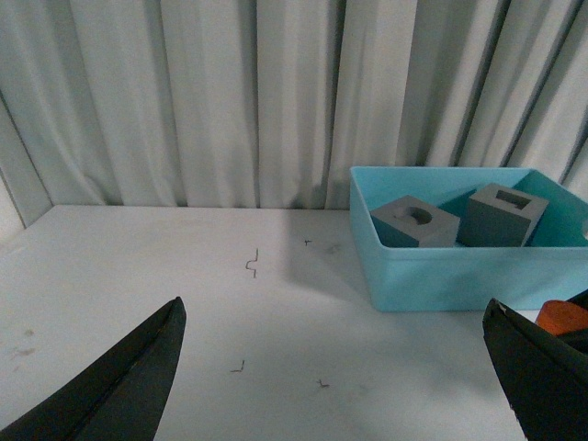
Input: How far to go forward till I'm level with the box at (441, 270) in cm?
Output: roughly 26.2 centimetres
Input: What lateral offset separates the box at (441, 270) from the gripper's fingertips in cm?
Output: right: 16.2 centimetres
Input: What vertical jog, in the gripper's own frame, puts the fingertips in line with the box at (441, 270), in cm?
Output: down: 18.6 centimetres
